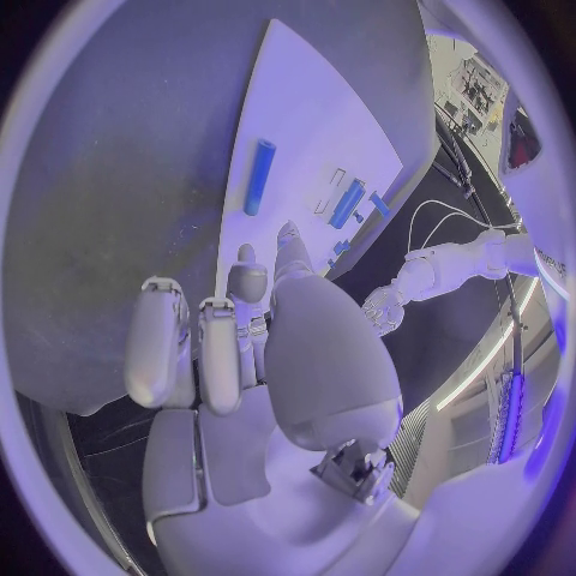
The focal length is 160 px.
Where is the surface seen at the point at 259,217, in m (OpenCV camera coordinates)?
(-0.023, -0.056, 0.158)

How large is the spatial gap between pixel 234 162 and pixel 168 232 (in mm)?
66

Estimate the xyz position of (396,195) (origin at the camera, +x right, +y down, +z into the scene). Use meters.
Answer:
(0.362, -0.234, 0.404)

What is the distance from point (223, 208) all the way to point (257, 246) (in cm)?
7.1

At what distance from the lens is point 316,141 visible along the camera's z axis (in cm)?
12.4

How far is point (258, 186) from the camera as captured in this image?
11.0 cm

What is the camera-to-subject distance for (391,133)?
17.1cm

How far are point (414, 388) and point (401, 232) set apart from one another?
0.837m

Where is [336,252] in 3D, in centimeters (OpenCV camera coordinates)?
(12.4, -6.3, 35.4)

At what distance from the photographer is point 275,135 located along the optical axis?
10.1cm

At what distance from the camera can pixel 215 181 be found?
104 mm

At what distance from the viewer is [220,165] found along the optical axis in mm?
97

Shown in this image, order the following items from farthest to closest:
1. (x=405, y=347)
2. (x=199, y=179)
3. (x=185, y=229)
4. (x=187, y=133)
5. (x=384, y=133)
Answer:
1. (x=405, y=347)
2. (x=384, y=133)
3. (x=185, y=229)
4. (x=199, y=179)
5. (x=187, y=133)

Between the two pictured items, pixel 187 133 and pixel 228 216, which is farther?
pixel 228 216

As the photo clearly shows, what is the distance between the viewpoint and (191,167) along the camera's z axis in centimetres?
8.5

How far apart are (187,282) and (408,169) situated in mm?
536

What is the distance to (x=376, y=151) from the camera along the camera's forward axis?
0.600ft

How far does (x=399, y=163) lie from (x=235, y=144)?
0.351 meters

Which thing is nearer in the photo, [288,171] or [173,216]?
[173,216]

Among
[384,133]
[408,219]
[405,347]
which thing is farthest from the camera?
[405,347]

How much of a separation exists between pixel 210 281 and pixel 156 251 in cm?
7.8

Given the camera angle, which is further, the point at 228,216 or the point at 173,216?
the point at 228,216

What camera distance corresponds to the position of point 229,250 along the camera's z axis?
0.164 m
